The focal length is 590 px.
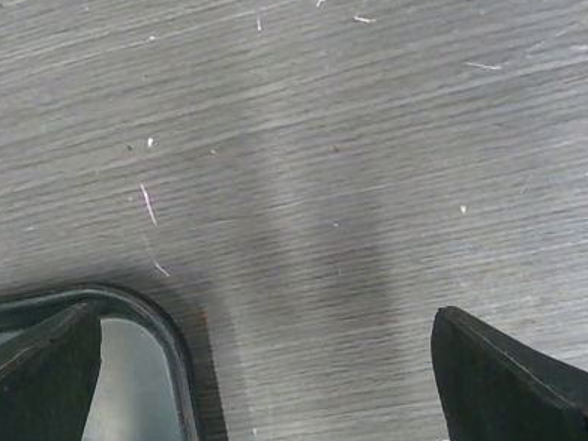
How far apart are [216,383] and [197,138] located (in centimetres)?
9.7

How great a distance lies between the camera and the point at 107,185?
0.24 metres

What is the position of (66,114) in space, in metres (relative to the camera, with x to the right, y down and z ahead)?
(-0.093, -0.043, 0.240)

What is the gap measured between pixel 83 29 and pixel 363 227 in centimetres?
13.9

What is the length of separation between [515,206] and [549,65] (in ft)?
0.17

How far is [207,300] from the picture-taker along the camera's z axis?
0.23 metres

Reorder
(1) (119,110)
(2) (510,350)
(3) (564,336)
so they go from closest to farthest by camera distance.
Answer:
(2) (510,350)
(3) (564,336)
(1) (119,110)

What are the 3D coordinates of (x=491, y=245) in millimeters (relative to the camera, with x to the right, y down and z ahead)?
(73, 9, 221)

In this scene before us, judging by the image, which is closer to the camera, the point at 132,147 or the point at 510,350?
the point at 510,350

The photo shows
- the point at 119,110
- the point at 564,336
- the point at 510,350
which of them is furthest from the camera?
the point at 119,110

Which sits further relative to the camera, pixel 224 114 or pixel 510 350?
pixel 224 114

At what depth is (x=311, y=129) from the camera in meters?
0.23

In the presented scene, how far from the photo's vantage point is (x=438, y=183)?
0.732ft

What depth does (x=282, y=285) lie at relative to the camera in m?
0.23

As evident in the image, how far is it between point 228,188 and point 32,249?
3.44 inches

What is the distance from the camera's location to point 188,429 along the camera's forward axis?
225 millimetres

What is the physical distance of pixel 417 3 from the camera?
0.23m

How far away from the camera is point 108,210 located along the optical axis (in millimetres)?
238

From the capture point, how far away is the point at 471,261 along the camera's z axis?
0.22m

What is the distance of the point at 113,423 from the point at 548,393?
19.4 centimetres

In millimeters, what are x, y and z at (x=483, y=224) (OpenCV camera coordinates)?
(70, 2, 221)

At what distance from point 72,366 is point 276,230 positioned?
115mm

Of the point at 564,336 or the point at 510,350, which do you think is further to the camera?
the point at 564,336
